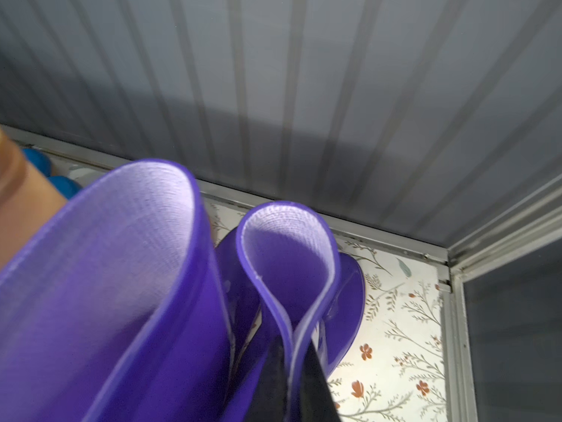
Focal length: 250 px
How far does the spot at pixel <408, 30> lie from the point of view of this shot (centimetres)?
18.9 centimetres.
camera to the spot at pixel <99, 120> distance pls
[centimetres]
40.0 centimetres.
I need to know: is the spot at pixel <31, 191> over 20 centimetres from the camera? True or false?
False.
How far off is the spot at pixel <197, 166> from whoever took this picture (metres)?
0.424 metres.
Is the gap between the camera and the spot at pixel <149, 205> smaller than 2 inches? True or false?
False.
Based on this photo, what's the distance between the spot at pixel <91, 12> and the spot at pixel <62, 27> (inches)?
2.2 inches.
